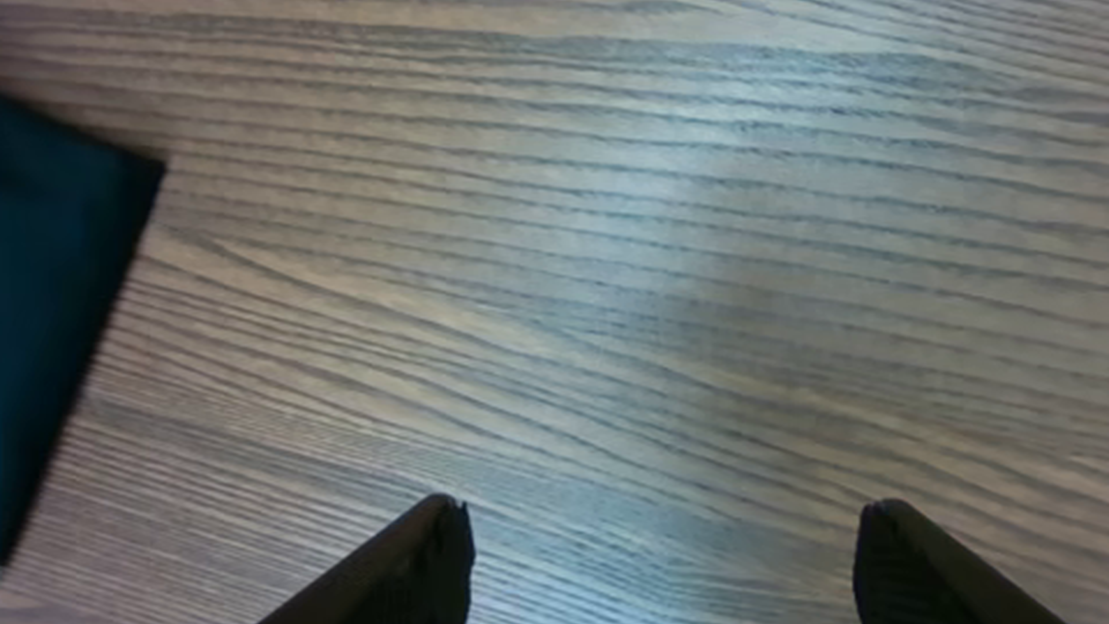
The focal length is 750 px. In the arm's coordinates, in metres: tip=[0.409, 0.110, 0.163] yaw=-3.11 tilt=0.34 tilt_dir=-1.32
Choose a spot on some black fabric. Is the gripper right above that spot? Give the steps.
Black fabric: pixel (38, 192)
Going straight down, the gripper lands at: (699, 315)
Gap right in the image ≈ -0.243 m
Gap up in the image ≈ 0.041 m
Image right, in the arm's axes = (cos(yaw), sin(yaw)) = (cos(-3.11), sin(-3.11)) = (-1.000, -0.032)
Image up, in the arm's axes = (-sin(yaw), cos(yaw)) = (0.032, -1.000)
Move = gap right × image right + gap up × image up = -0.243 × (-1.000, -0.032) + 0.041 × (0.032, -1.000) = (0.244, -0.033) m
Target = tip + move = (0.409, 0.110) + (0.244, -0.033) = (0.653, 0.077) m
Distance to move = √(0.244² + (-0.033)²) = 0.246 m
Lined up (within 0.02 m)? 0.246 ≥ 0.02, so no
